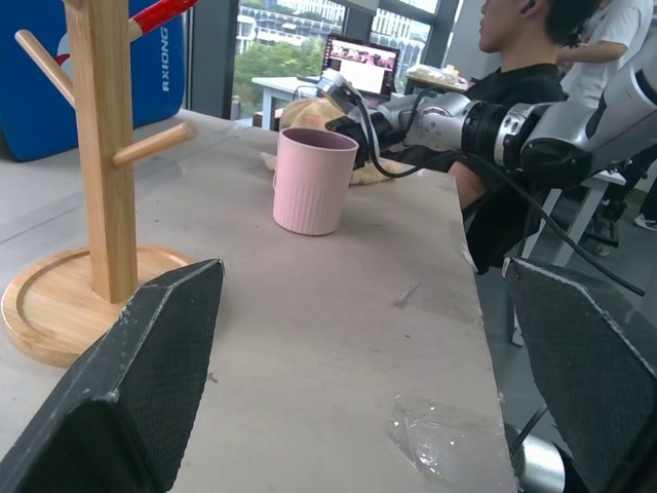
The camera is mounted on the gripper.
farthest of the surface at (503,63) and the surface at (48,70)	surface at (503,63)
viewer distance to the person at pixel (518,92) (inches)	33.8
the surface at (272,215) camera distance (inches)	17.5
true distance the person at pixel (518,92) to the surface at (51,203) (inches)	34.3
